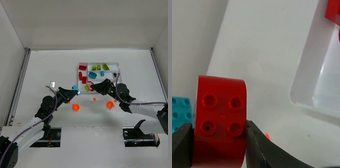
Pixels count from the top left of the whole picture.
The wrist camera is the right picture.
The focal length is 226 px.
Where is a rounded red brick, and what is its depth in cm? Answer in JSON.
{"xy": [220, 121], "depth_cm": 13.1}
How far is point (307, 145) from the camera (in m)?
0.297
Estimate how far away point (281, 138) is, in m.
0.347
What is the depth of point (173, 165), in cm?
9.0
